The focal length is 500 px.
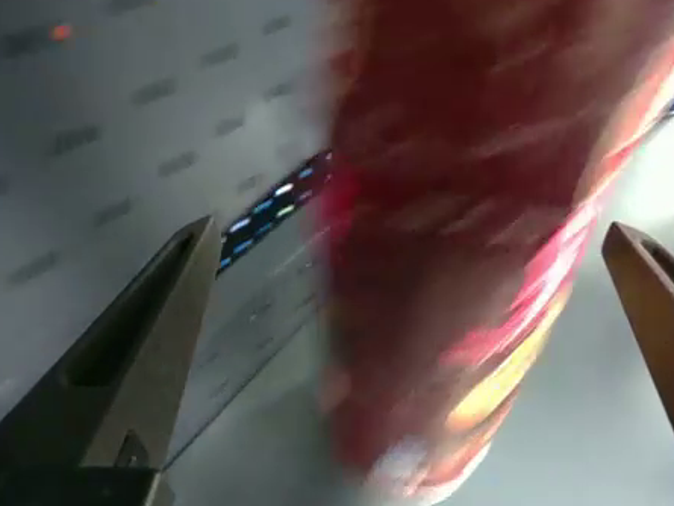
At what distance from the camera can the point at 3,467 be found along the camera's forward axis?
66 mm

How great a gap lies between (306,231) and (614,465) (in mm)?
157

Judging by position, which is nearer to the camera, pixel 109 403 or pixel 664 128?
pixel 109 403

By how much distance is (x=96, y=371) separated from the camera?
8.4cm

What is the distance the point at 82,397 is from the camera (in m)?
0.075

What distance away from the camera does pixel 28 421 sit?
7.1cm

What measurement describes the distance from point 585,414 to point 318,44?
182mm

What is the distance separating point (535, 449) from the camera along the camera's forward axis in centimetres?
19.5

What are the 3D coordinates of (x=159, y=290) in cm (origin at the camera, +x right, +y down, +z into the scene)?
(-3.4, 0.7, 9.8)

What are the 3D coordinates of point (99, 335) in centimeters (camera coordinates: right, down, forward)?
(-4.0, 1.4, 8.6)

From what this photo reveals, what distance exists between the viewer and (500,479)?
0.191 meters

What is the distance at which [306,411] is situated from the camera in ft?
0.727

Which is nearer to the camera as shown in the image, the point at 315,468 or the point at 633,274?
the point at 633,274

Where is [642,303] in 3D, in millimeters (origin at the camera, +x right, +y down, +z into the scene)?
(67, 11, 103)

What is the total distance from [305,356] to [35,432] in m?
0.173

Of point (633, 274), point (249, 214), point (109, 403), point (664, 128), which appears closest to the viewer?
point (109, 403)

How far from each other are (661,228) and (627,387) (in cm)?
10.8

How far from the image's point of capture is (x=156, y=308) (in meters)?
0.093

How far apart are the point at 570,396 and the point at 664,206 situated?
0.146 m

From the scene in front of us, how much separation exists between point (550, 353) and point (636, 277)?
0.128 metres

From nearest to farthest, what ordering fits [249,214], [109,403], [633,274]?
[109,403] < [633,274] < [249,214]

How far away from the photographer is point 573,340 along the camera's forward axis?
22.4 cm
